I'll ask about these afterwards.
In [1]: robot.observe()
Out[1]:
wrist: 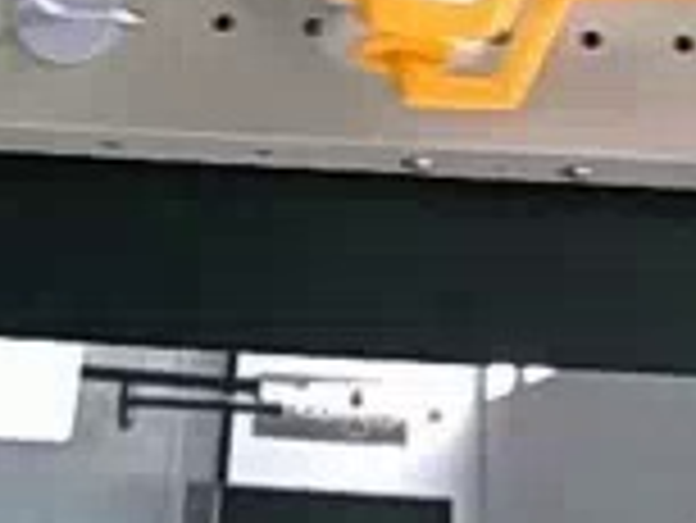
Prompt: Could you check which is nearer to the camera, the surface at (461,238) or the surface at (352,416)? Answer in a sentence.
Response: Comparing how far the surface at (461,238) and the surface at (352,416) are from the camera, the nearer is the surface at (461,238).

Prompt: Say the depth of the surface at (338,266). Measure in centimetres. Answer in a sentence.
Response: Measured from the camera, the surface at (338,266) is 32.9 cm away.

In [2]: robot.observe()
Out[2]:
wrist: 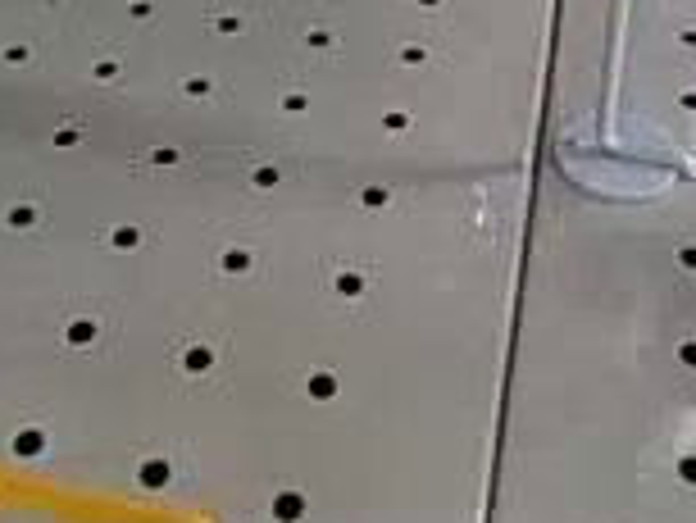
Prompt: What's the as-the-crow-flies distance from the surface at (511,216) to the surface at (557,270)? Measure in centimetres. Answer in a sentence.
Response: The straight-line distance between the surface at (511,216) and the surface at (557,270) is 2.0 cm.

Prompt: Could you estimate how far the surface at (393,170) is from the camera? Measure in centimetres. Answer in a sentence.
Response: The surface at (393,170) lies at roughly 26.6 cm from the camera.

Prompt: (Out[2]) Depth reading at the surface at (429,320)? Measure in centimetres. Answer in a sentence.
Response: From the lens, the surface at (429,320) is about 23.8 cm away.

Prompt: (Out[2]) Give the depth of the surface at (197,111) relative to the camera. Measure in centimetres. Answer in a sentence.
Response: The surface at (197,111) sits 27.7 cm from the camera.

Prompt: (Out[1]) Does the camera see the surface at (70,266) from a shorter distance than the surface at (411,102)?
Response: No.

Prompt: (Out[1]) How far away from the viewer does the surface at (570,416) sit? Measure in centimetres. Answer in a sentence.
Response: Looking through the camera, the surface at (570,416) is about 309.3 cm away.

